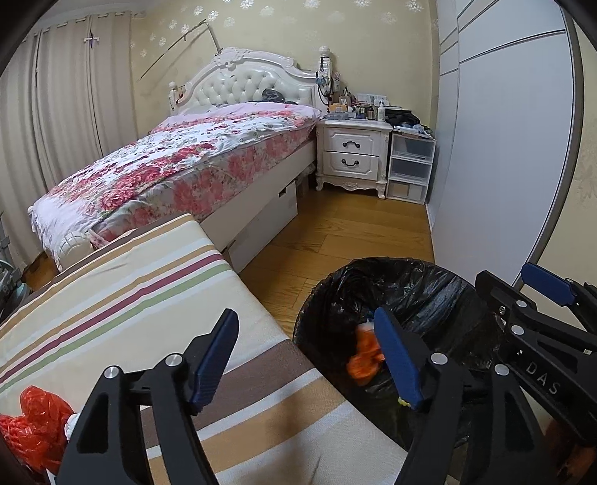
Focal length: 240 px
Find any bin and give the pixel.
(418, 286)
How far does the camera sit from the spot at (230, 63), in m? Use a full sentence.
The spot at (230, 63) appears at a camera distance of 1.760 m.
Next: the spot at (406, 185) or the spot at (299, 305), which is closer to the camera? Use a full sentence.
Between the spot at (406, 185) and the spot at (299, 305), the one that comes first in depth is the spot at (299, 305).
For my depth test, please say which of the floral cover at (179, 163) and the spot at (305, 128) is the farther object. Use a full sentence.
Comparing how far the floral cover at (179, 163) and the spot at (305, 128) are from the camera, the farther is the spot at (305, 128).
Please tell me the depth of the white nightstand as seen from the camera. In m, please. Use a full sentence.
The camera is separated from the white nightstand by 1.587 m.
Report the depth value at the orange wrapper at (364, 355). In m, please. Use a full sentence.
The camera is separated from the orange wrapper at (364, 355) by 0.269 m.
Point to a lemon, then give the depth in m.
I'd need a view that shows the lemon, and this one doesn't.
